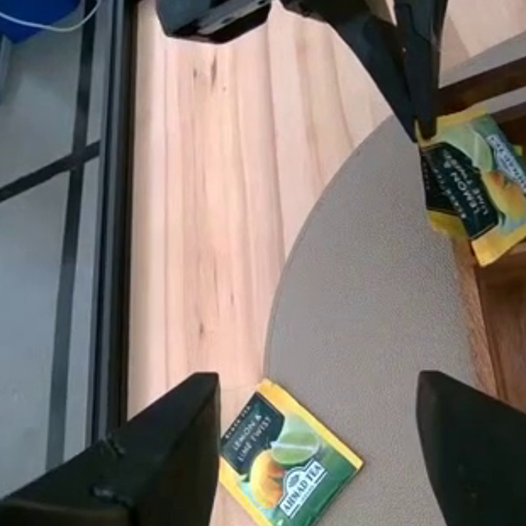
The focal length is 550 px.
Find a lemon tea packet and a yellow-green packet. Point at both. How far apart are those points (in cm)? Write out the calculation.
Lemon tea packet: pixel (474, 168), depth ≈ 24.1 cm
Yellow-green packet: pixel (289, 465), depth ≈ 30.2 cm
Difference in the image plane ≈ 16.8 cm
Depth difference = 30.2 - 24.1 = 6.1 cm
Straight-line distance = √(difference in the image plane² + depth difference²) = √(16.8² + 6.1²) = 17.9 cm
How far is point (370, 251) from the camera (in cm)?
32.4
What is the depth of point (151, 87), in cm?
47.5
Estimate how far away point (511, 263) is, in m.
0.245
